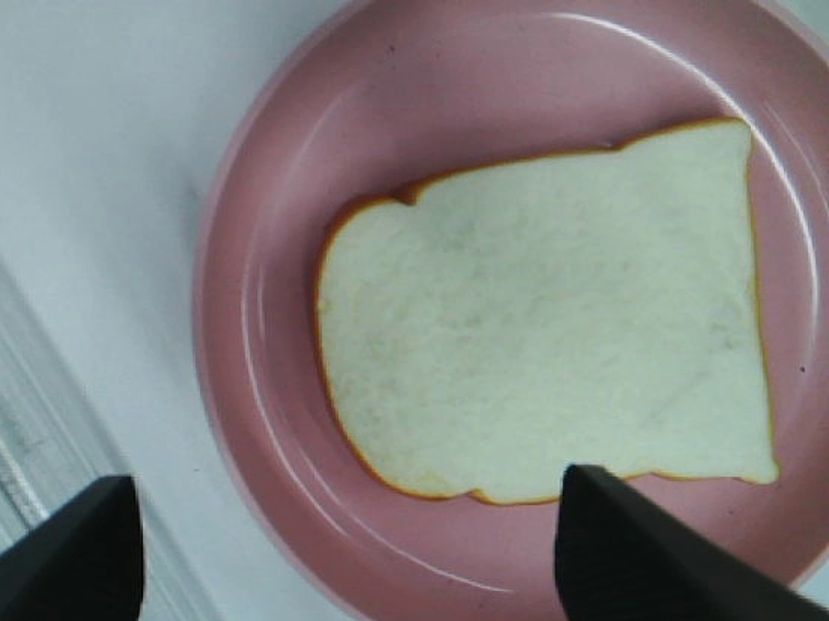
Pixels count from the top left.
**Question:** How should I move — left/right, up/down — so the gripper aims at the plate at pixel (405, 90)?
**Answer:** Right 0.8 inches, up 2.4 inches

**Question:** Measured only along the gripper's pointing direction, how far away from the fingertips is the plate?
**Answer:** Around 5.2 inches

